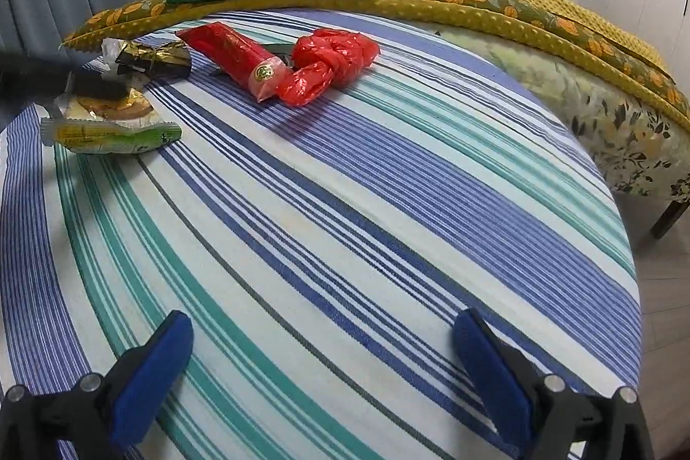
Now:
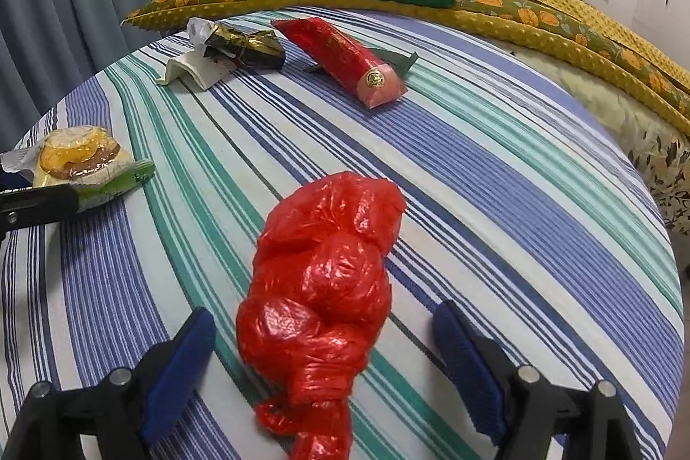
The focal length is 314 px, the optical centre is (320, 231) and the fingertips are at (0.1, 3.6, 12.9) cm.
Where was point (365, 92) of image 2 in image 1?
[255, 87]
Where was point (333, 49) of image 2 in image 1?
[228, 50]
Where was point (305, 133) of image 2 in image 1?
[197, 134]
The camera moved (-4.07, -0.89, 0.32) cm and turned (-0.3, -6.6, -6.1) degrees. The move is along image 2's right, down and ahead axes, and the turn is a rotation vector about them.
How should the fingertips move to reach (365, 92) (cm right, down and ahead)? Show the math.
Match in image 1: (255, 87)
Lens distortion: too large to triangulate
Estimated depth ≈ 19.3 cm
Right of the camera ≈ 3.0 cm
Down from the camera ≈ -9.2 cm
From the fingertips = (right, down, depth) − fingertips = (3.0, -9.2, 19.3) − (0.1, 3.6, 12.9) = (2.9, -12.8, 6.4) cm
Between the fingers? no
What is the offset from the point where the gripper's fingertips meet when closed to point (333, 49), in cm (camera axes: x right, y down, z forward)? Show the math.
Match in image 1: (228, 50)
Lens distortion: too large to triangulate
Estimated depth ≈ 20.3 cm
Right of the camera ≈ 0.9 cm
Down from the camera ≈ -13.4 cm
From the fingertips = (right, down, depth) − fingertips = (0.9, -13.4, 20.3) − (0.1, 3.6, 12.9) = (0.8, -17.0, 7.4) cm
Between the fingers? no
